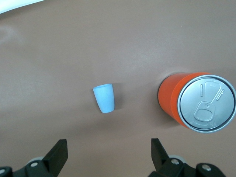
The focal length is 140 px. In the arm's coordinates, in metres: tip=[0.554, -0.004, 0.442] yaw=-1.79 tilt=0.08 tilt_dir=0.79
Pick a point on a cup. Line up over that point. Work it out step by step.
Cup: at (191, 101)
Going straight down, the gripper lands at: (122, 95)
Error right in the image ≈ 0.201 m
Error up in the image ≈ 0.006 m, ignoring height (the point only appears below the landing spot because of the viewpoint)
Image right, in the arm's axes = (cos(yaw), sin(yaw)) = (cos(-1.79), sin(-1.79)) = (-0.217, -0.976)
Image up, in the arm's axes = (-sin(yaw), cos(yaw)) = (0.976, -0.217)
Move = error right × image right + error up × image up = 0.201 × (-0.217, -0.976) + 0.006 × (0.976, -0.217) = (-0.038, -0.197) m
Target = tip + move = (0.554, -0.004) + (-0.038, -0.197) = (0.516, -0.201) m
Length of the move = √((-0.038)² + (-0.197)²) = 0.201 m
Lined up already (within 0.02 m)? 0.201 ≥ 0.02, so no
